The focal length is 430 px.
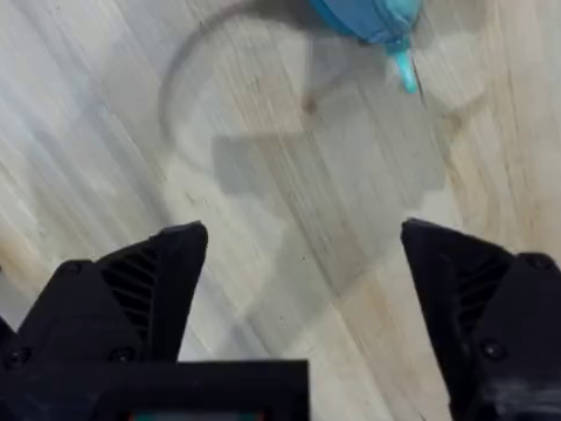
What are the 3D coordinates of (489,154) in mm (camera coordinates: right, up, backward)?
(172, 46, -345)

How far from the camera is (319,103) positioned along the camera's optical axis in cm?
33.3

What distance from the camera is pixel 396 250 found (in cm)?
38.9

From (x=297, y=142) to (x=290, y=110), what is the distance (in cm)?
2.7

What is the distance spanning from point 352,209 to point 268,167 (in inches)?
3.25

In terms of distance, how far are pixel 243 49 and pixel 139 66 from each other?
0.080 meters

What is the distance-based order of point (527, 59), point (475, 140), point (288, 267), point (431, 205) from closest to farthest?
point (527, 59), point (475, 140), point (431, 205), point (288, 267)

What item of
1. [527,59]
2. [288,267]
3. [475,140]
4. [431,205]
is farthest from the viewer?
[288,267]

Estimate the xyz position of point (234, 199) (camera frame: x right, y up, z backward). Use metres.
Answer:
(-0.040, 0.010, -0.374)

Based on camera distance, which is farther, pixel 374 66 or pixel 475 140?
pixel 475 140

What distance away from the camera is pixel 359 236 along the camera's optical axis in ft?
1.262

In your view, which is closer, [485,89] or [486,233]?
[485,89]

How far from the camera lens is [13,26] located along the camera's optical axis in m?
0.319

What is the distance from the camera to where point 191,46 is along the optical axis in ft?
1.047

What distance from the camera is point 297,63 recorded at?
321 millimetres

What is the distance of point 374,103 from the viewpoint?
13.02 inches

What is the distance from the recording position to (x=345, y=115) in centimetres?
33.6

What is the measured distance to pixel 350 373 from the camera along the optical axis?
0.460m

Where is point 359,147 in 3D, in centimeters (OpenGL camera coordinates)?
(6.5, 5.1, -34.7)

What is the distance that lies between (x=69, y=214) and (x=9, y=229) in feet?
0.195

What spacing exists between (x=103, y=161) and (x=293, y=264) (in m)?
0.188

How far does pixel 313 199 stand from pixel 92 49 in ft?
0.677
